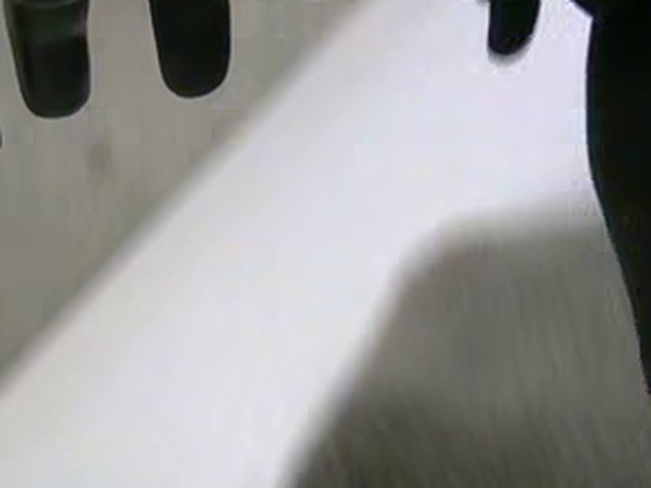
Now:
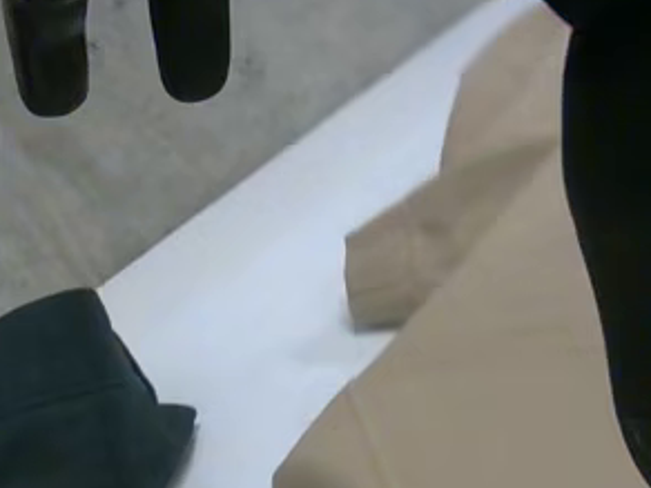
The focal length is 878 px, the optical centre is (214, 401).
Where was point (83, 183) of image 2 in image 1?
out of view
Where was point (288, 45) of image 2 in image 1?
[133, 125]
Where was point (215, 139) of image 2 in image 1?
[75, 232]
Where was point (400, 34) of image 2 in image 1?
[243, 89]
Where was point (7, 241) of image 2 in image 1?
out of view
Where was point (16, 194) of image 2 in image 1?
out of view
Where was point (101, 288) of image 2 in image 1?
out of view
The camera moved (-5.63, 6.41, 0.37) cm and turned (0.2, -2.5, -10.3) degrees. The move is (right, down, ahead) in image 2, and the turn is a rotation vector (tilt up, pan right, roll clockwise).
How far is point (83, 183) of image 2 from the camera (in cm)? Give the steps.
Same point in image 1: out of view, so can't triangulate
Depth ≈ 67.8 cm
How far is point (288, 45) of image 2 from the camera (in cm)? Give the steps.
Same point in image 1: (133, 125)
Lens distortion: small
Without the rotation = (133, 125) rotated by (-0.2, 2.5, 10.3) degrees = (222, 122)
Shift in y = 122 − 45 = 77 px
Pixels from centre = 122 − 401 = -279 px
Depth = (focal length × move down − pixels from centre × move ahead) / shift = (878 × 6.41 − (-279) × 0.37) / 77 = (5627.98 − (-103.23)) / 77 = 5731.21 / 77 = 74.4 cm
